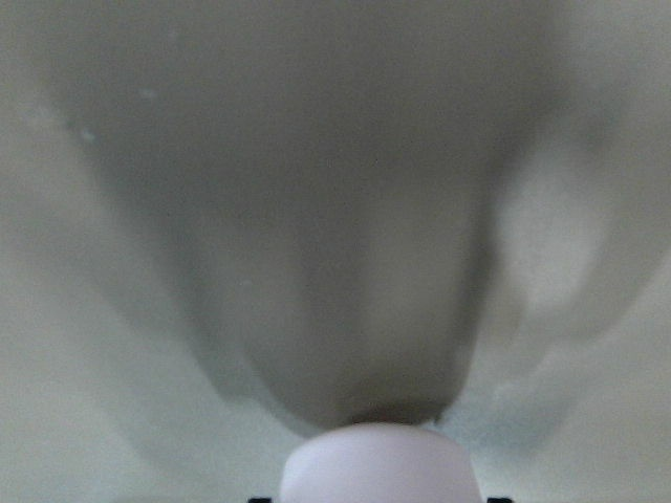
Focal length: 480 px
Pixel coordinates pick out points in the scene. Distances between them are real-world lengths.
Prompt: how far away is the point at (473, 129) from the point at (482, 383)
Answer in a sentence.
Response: It's about 8.4cm.

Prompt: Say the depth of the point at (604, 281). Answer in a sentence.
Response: The depth is 10.4cm.

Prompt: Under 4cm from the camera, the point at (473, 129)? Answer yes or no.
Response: No.

